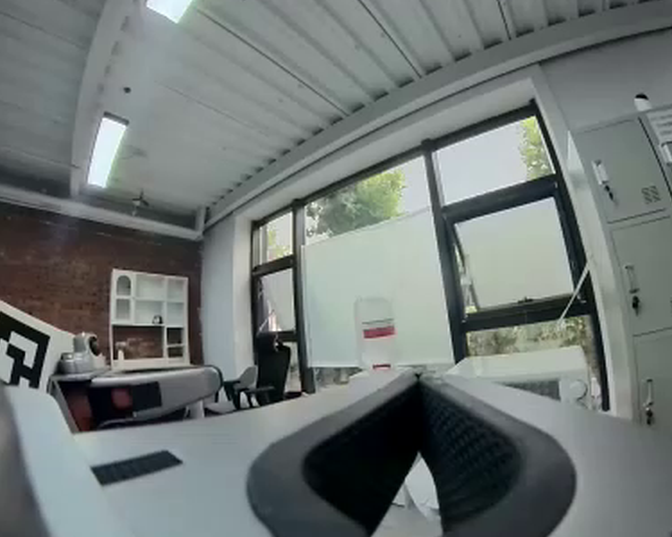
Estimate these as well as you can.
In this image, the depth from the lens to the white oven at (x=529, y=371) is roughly 59 cm.
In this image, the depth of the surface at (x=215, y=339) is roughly 381 cm.
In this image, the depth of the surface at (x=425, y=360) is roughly 205 cm.
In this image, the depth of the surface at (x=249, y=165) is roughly 312 cm.
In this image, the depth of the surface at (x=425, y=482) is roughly 63 cm.
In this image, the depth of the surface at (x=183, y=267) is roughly 415 cm.
